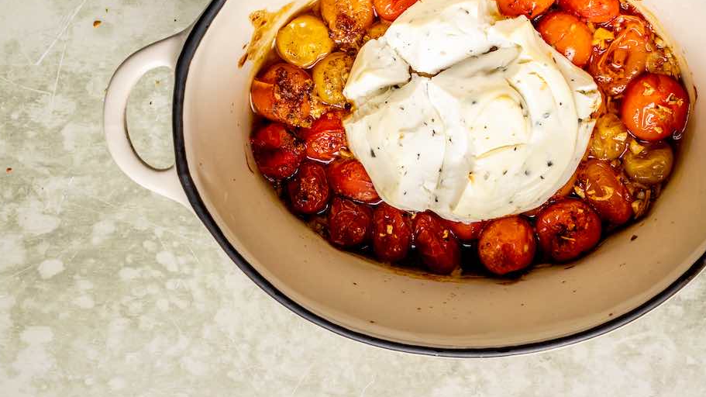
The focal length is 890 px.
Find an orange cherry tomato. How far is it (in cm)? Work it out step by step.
Pixel: (621, 59)
Edges: (600, 88), (643, 27)
Size in the image = √((643 - 600)² + (88 - 27)²) = 75 px
Physical size ≈ 3.6 cm
Depth = focal length · physical size / size in the image = 890 · 3.6 / 75 = 42.7 cm
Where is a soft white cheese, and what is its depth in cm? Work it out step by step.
Pixel: (468, 110)
Edges: (349, 81), (587, 139)
Size in the image = √((587 - 349)² + (139 - 81)²) = 245 px
Physical size ≈ 11.4 cm
Depth = focal length · physical size / size in the image = 890 · 11.4 / 245 = 41.4 cm
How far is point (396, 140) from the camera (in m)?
0.411
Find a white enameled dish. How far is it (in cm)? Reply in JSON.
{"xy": [473, 303], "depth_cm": 42.0}
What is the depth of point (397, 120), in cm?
41.2
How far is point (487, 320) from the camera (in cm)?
40.7
